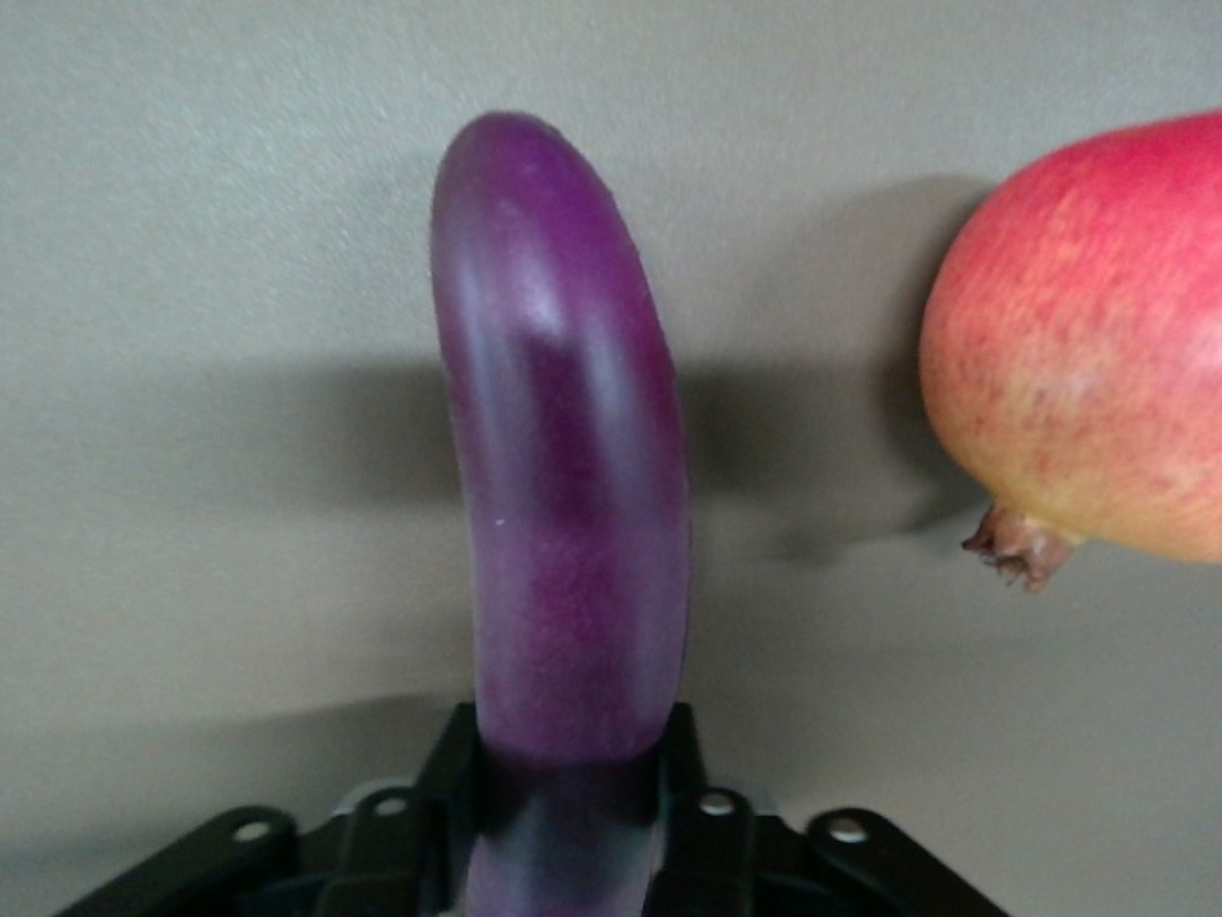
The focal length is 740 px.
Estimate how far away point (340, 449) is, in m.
0.14
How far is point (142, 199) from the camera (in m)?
0.13
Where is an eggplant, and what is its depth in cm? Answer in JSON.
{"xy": [562, 480], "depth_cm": 11.3}
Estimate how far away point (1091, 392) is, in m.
0.11
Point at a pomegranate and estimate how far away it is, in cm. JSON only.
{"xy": [1089, 363], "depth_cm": 11.3}
